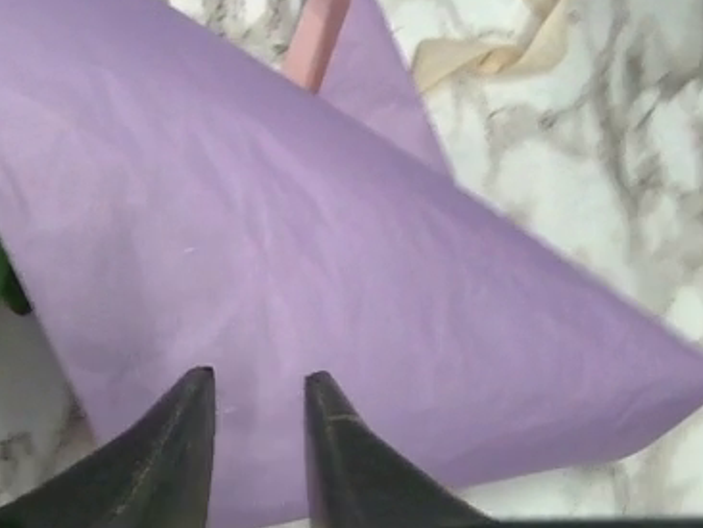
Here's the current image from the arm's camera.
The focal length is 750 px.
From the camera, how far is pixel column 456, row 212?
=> 26.3 cm
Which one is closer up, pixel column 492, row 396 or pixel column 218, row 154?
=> pixel column 218, row 154
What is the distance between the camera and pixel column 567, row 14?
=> 42.9 cm
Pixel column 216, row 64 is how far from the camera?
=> 21.5 cm
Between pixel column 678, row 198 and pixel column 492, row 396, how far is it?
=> 24.4 cm
